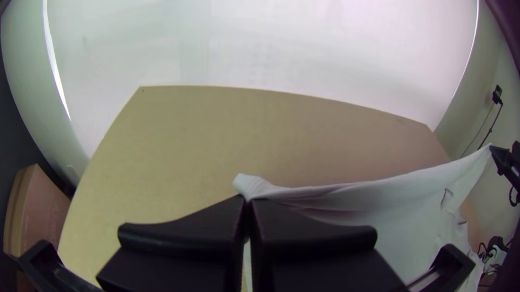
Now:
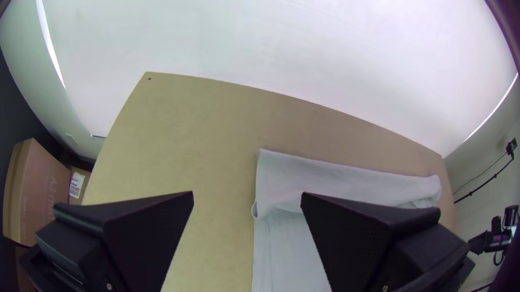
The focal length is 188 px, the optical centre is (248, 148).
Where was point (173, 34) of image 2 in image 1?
[159, 53]
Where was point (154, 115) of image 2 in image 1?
[147, 112]
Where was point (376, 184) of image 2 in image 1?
[352, 141]
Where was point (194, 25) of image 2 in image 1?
[174, 43]
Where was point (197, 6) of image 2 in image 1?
[175, 28]
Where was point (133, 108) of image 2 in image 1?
[130, 109]
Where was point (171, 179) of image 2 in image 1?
[160, 148]
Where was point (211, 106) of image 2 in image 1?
[192, 101]
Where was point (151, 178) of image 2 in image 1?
[144, 149]
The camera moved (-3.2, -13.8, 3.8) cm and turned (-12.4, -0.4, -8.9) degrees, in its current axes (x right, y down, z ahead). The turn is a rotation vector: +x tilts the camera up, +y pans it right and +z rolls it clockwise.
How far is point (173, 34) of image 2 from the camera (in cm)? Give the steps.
In image 1: (159, 53)
Lens distortion: too large to triangulate
Estimated depth ≈ 31.2 cm
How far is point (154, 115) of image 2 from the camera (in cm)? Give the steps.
In image 1: (147, 112)
Lens distortion: too large to triangulate
Estimated depth ≈ 31.7 cm
